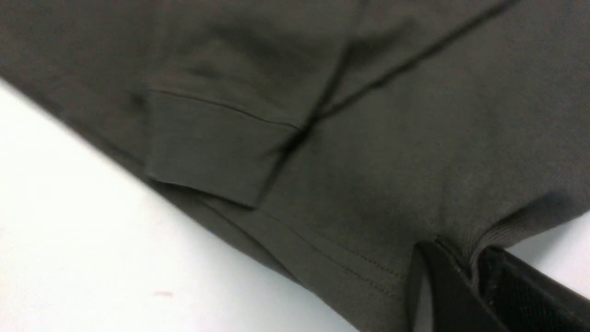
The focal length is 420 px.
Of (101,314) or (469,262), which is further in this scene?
(101,314)

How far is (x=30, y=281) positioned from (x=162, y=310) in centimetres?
9.0

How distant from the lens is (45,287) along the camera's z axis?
0.877 ft

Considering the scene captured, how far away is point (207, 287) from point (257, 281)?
32 mm

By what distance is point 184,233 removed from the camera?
0.258 m

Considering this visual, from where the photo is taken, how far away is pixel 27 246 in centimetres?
27.0

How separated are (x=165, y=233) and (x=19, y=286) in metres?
0.104

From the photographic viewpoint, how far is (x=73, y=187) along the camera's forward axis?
0.269 m

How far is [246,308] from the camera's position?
0.254 m

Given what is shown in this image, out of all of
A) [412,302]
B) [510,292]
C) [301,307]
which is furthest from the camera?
[301,307]

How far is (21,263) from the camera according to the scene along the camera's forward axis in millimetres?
270

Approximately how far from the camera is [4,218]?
0.273m

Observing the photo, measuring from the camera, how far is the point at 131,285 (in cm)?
26.2

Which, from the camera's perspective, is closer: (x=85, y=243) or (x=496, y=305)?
(x=496, y=305)

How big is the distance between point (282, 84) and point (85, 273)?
17.2 centimetres

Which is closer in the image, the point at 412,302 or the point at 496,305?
the point at 496,305

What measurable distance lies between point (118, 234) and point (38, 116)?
94 millimetres

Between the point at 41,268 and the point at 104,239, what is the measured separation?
0.046 metres

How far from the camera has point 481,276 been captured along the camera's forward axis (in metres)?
0.101

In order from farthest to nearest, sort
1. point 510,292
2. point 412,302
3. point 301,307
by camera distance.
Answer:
1. point 301,307
2. point 412,302
3. point 510,292

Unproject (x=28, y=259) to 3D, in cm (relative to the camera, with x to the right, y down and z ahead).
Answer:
(-17.2, 5.7, 26.9)

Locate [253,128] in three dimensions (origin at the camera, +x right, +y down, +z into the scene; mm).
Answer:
(-24, -23, 227)

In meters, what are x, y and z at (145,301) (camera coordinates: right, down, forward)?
(-0.094, 0.081, 0.260)
